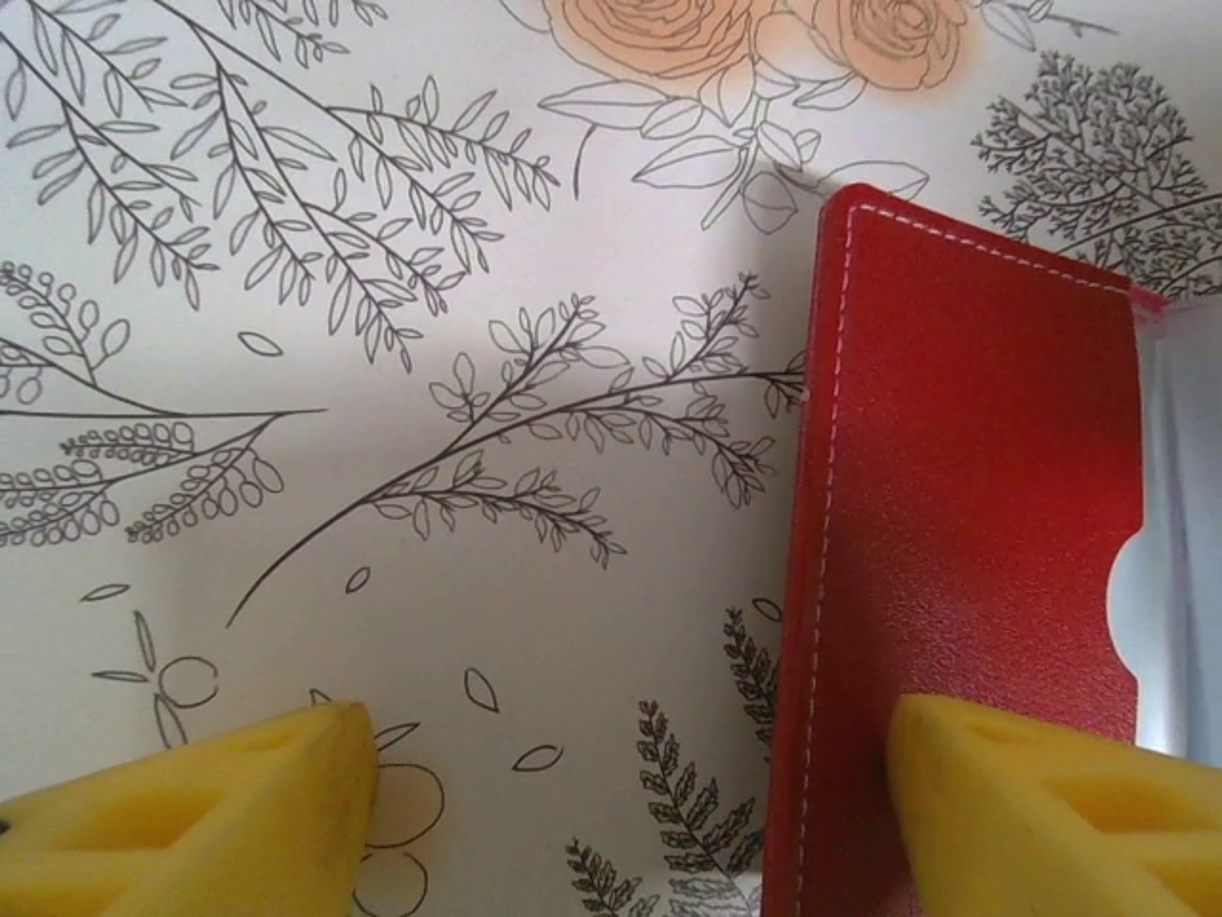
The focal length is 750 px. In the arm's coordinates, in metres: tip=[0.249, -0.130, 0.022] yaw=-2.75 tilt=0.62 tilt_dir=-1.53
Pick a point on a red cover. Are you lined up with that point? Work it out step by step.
Red cover: pixel (969, 467)
Where the gripper would land if it went straight down: (613, 714)
Gap right in the picture ≈ 0.049 m
Gap up in the picture ≈ 0.034 m
Picture right, in the arm's axes = (cos(yaw), sin(yaw)) = (cos(-2.75), sin(-2.75)) = (-0.924, -0.382)
Picture up, in the arm's axes = (-sin(yaw), cos(yaw)) = (0.382, -0.924)
Move = gap right × picture right + gap up × picture up = 0.049 × (-0.924, -0.382) + 0.034 × (0.382, -0.924) = (-0.032, -0.050) m
Target = tip + move = (0.249, -0.130) + (-0.032, -0.050) = (0.217, -0.180) m
Length of the move = √((-0.032)² + (-0.050)²) = 0.059 m
Lined up (within 0.02 m)? 0.059 ≥ 0.02, so no
